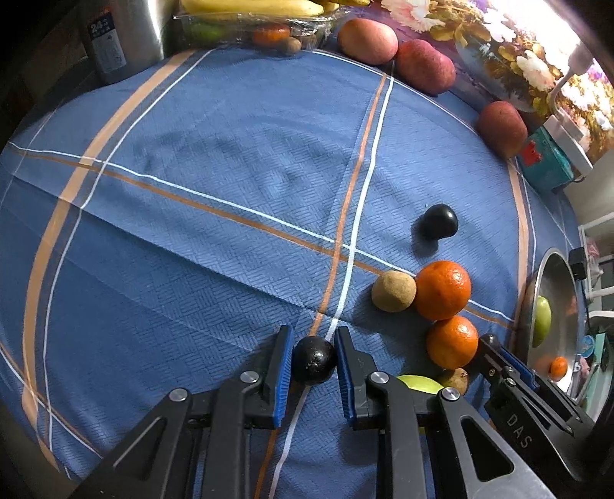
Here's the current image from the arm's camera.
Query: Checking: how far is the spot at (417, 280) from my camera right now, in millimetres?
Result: 130 mm
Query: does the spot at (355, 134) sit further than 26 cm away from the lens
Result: no
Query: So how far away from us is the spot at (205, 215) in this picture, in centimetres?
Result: 12.6 cm
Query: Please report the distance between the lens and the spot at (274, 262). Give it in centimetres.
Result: 13.0 cm
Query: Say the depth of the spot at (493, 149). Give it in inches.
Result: 8.0 in
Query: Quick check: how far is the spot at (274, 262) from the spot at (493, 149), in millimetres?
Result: 302 mm
